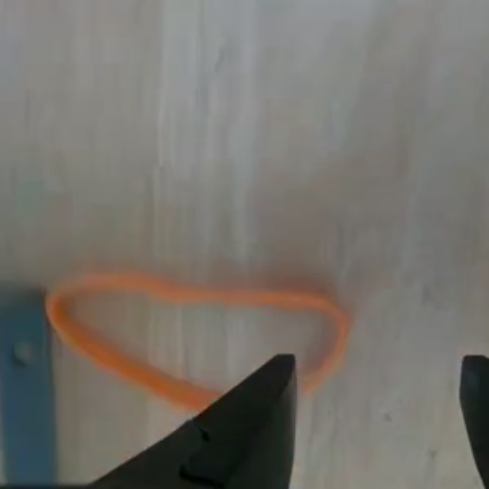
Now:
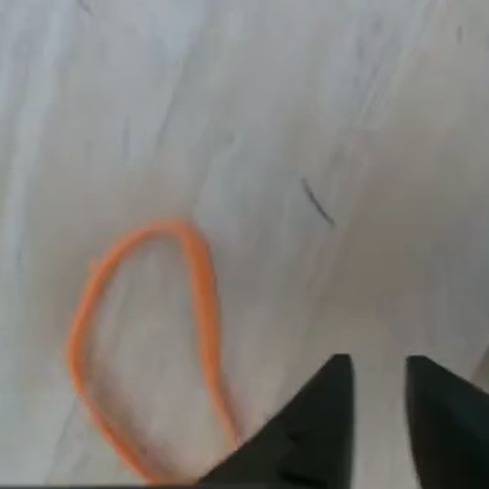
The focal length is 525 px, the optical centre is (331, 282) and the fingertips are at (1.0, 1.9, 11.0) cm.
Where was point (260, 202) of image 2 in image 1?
[467, 156]
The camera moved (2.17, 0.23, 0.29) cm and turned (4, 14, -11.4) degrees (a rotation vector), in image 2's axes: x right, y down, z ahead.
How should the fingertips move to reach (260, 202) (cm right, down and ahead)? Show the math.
Match in image 1: (467, 156)
Lens distortion: small
With the camera's turn undone = (467, 156) rotated by (-4, -14, 11.4) degrees = (353, 213)
Shift in x = 353 - 260 = 93 px
Pixels from centre = 353 - 331 = 22 px
Depth = (focal length * move right - pixels from centre * move ahead) / shift = (525 * 2.17 - 22 * 0.29) / 93 = (1139.25 - 6.38) / 93 = 1132.87 / 93 = 12.2 cm
Right of the camera = (x - centre x) * depth / focal length = (260 - 331) * 12.2 / 525 = -1.6 cm
Down from the camera = (y - centre y) * depth / focal length = (202 - 282) * 12.2 / 525 = -1.9 cm
From the fingertips = (right, down, depth) - fingertips = (-1.6, -1.9, 12.2) - (1.0, 1.9, 11.0) = (-2.6, -3.8, 1.2) cm
Would the fingertips close on that exact spot? no
